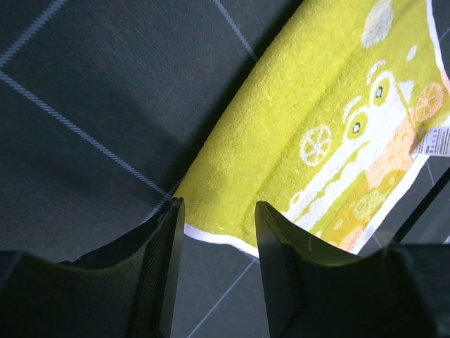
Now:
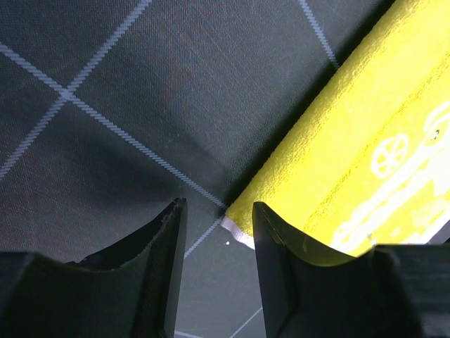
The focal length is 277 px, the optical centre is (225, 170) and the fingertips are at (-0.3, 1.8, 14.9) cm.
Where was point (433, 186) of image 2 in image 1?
[366, 178]
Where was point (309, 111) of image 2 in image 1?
[234, 100]
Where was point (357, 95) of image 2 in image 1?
[274, 84]
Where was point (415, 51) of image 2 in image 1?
[320, 49]
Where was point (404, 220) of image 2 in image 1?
[345, 213]
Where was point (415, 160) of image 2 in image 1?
[343, 151]
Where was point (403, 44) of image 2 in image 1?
[307, 41]
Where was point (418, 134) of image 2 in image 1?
[339, 125]
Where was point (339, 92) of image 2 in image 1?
[257, 81]
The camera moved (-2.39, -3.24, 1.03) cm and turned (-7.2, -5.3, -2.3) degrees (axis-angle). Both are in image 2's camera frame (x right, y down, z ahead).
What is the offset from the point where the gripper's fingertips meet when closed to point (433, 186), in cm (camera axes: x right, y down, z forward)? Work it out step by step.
Match in image 1: (366, 178)
Lens distortion: small
With the camera's turn undone = (366, 178) rotated by (7.2, 5.3, 2.3) degrees = (401, 149)
Shift in y = 149 - 186 = -37 px
Pixels from centre = 149 - 170 = -21 px
Depth = (focal length * move down - pixels from centre * move ahead) / shift = (277 * (-3.24) - (-21) * 1.03) / (-37) = (-897.48 - (-21.63)) / (-37) = -875.85 / (-37) = 23.7 cm
Right of the camera: about 18.1 cm
Down from the camera: about 1.4 cm
From the fingertips = (right, down, depth) - fingertips = (18.1, 1.4, 23.7) - (-0.3, 1.8, 14.9) = (18.4, -0.4, 8.8) cm
Between the fingers? no
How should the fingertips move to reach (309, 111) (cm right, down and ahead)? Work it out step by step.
Match in image 1: (234, 100)
Lens distortion: small
With the camera's turn undone = (234, 100) rotated by (7.2, 5.3, 2.3) degrees = (264, 62)
Shift in y = 62 - 111 = -49 px
Pixels from centre = 62 - 170 = -108 px
Depth = (focal length * move down - pixels from centre * move ahead) / shift = (277 * (-3.24) - (-108) * 1.03) / (-49) = (-897.48 - (-111.24)) / (-49) = -786.24 / (-49) = 16.0 cm
Right of the camera = (x - centre x) * depth / focal length = (309 - 225) * 16.0 / 277 = 4.9 cm
Down from the camera = (y - centre y) * depth / focal length = (111 - 170) * 16.0 / 277 = -3.4 cm
From the fingertips = (right, down, depth) - fingertips = (4.9, -3.4, 16.0) - (-0.3, 1.8, 14.9) = (5.2, -5.2, 1.1) cm
Between the fingers? no
